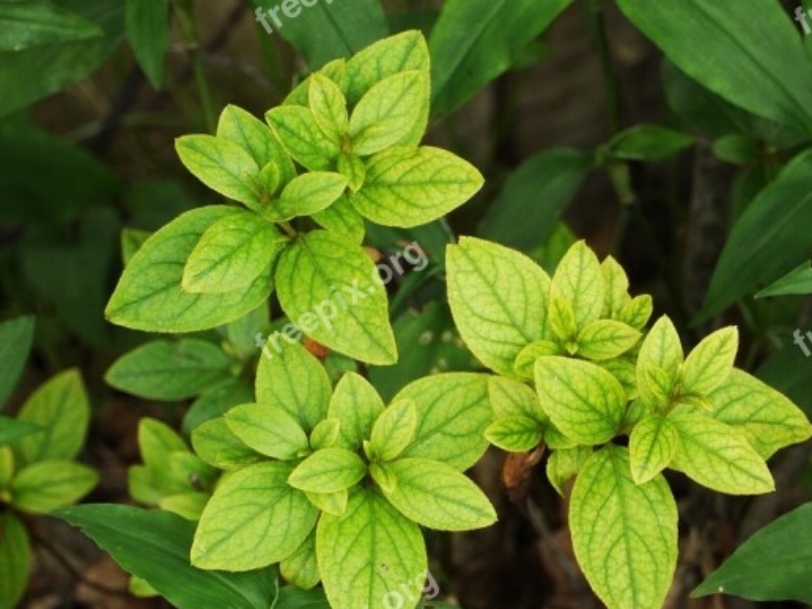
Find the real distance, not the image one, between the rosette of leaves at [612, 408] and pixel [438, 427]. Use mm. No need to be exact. 56 millimetres.
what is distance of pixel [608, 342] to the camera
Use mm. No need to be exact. 567 millimetres.
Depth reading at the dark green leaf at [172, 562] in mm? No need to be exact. 592 millimetres.
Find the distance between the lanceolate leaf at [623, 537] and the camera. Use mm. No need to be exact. 553 millimetres.
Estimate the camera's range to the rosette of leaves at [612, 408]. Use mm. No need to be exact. 560 millimetres.
